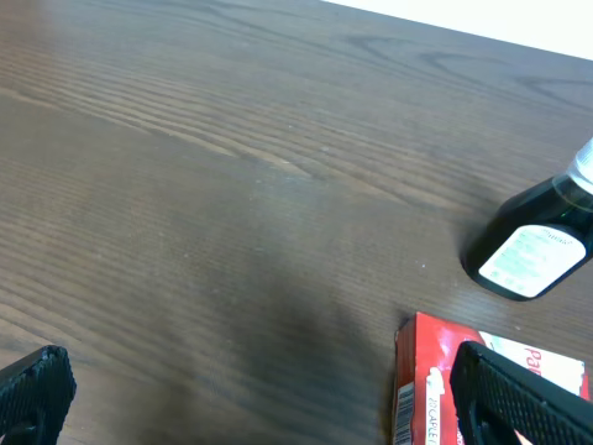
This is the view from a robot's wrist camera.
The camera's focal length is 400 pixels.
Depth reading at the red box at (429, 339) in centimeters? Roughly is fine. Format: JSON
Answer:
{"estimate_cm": 20}
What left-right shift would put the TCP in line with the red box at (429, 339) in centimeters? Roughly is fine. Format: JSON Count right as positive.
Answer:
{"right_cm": 9}
